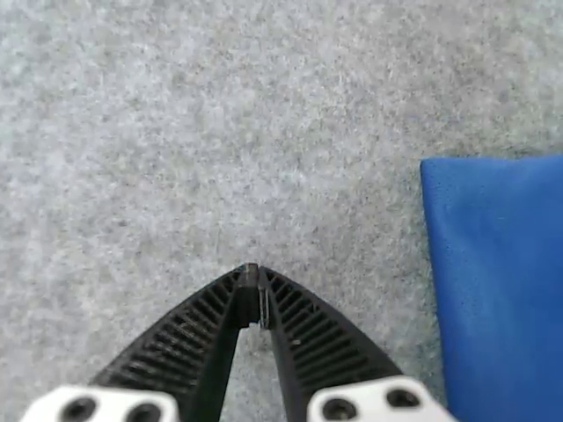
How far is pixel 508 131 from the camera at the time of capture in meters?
0.150

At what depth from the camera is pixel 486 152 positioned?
149 millimetres

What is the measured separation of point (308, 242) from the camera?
5.56 inches

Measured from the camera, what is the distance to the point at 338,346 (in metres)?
0.091

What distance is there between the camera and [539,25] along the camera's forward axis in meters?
0.156

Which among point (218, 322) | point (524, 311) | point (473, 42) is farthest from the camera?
point (473, 42)

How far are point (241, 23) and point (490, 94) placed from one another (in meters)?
0.097

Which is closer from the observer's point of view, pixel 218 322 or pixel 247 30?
pixel 218 322

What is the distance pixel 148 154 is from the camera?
0.141m

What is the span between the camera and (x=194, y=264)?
13.8 centimetres

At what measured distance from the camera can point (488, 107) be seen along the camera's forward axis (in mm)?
150

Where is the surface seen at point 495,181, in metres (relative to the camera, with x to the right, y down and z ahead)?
(0.075, -0.009, 0.134)

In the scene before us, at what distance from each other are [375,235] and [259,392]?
6.7 cm

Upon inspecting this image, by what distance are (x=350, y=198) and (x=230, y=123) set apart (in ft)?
0.166

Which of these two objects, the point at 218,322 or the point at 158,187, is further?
the point at 158,187

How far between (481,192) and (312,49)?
7.8cm

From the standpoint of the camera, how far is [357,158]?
0.145 metres

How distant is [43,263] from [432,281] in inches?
5.28

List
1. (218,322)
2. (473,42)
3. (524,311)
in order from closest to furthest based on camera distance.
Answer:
(218,322) < (524,311) < (473,42)

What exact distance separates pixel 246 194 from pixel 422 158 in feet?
0.214

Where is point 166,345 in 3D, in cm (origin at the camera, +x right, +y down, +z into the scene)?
(-2.4, 3.1, 9.0)

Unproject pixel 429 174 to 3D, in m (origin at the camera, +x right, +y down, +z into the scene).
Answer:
(0.054, -0.011, 0.139)

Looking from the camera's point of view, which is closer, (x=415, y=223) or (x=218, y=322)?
(x=218, y=322)
